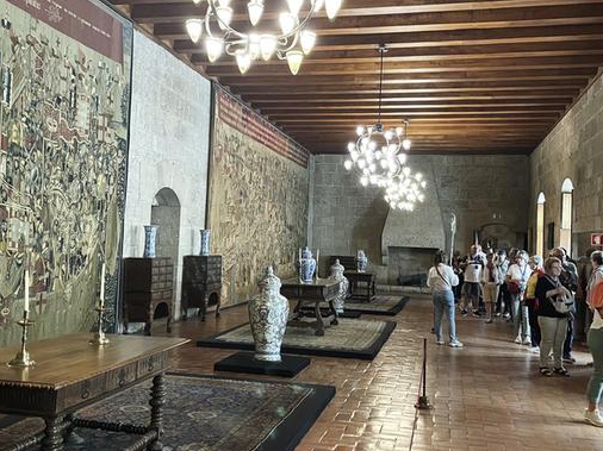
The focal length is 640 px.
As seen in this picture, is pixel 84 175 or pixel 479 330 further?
pixel 479 330

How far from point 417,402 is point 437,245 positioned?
13.4 metres

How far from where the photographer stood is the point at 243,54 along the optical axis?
5648 mm

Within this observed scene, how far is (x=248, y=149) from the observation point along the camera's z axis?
13.4 metres

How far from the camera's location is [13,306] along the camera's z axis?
19.6 ft

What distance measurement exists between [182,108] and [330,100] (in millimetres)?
3690

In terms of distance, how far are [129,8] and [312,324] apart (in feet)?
16.3

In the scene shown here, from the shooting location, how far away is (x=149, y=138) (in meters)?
8.71

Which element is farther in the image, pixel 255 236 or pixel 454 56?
pixel 255 236

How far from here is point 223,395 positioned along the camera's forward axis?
5.31m

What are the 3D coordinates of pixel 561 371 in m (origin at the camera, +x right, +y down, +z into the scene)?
(2.73, 1.54, 6.83)

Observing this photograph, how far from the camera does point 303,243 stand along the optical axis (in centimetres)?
1898

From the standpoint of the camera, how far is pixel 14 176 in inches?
231

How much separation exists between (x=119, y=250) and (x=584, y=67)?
23.9ft

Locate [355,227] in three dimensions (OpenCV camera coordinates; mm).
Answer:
(1661, 68, 19702)

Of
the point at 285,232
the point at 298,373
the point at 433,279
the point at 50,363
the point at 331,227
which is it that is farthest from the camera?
the point at 331,227

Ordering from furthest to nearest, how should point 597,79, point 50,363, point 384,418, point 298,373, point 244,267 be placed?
point 244,267 → point 597,79 → point 298,373 → point 384,418 → point 50,363

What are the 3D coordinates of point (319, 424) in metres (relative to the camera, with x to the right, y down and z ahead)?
(0.13, 1.46, 4.73)

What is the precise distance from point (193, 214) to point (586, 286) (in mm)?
5885

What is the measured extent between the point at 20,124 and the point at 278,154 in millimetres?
10074

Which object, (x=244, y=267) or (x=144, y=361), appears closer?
(x=144, y=361)

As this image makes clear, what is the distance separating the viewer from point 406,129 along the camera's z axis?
597 inches

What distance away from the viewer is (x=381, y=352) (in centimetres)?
789
